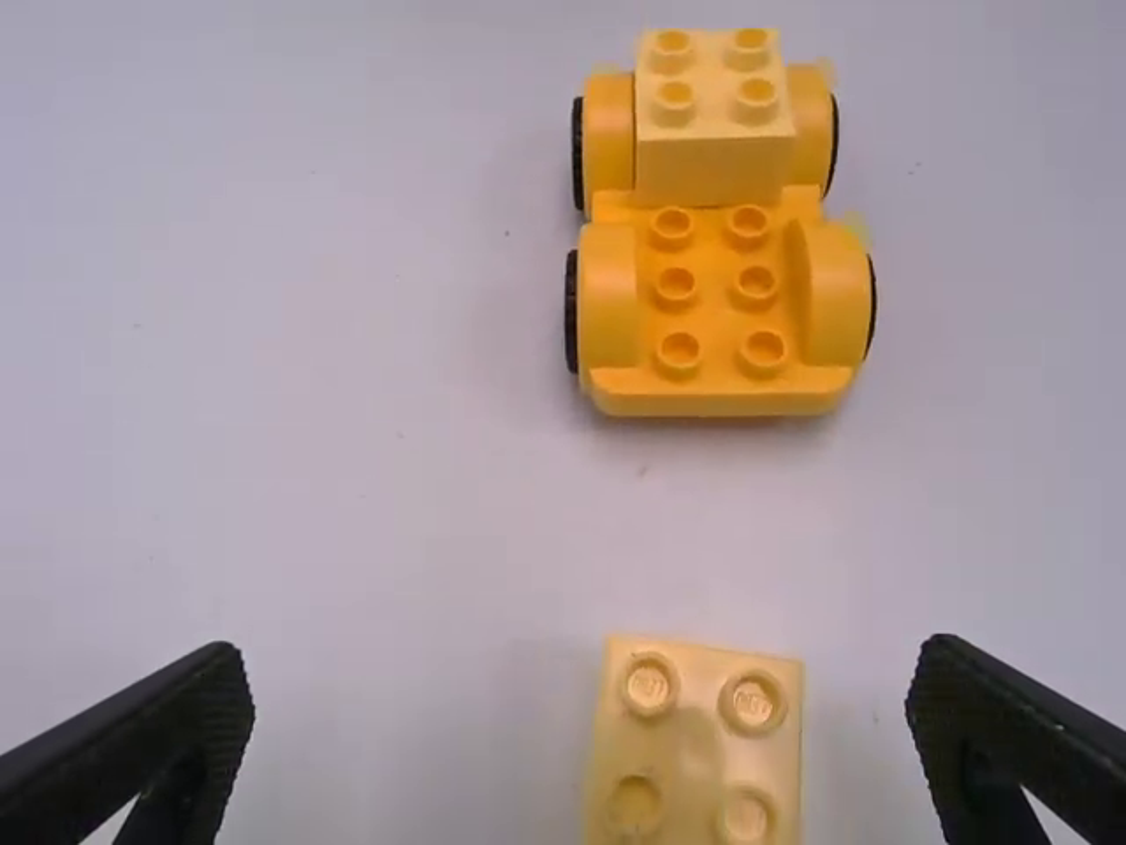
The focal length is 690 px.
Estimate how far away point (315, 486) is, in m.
0.150
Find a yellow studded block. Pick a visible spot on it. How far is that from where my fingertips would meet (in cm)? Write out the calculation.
Where the fingertips would meet: at (581, 678), depth ≈ 9.5 cm
Yellow studded block: at (697, 726), depth ≈ 10.6 cm
Forward = object depth - fingertip depth = 10.6 - 9.5 = 1.1 cm
Right of the fingertips ≈ 1.8 cm
Down from the fingertips ≈ 1.1 cm
Total distance = √(forward² + right² + down²) = √(1.1² + 1.8² + 1.1²) = 2.4 cm
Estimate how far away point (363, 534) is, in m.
0.144
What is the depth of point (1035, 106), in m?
0.189
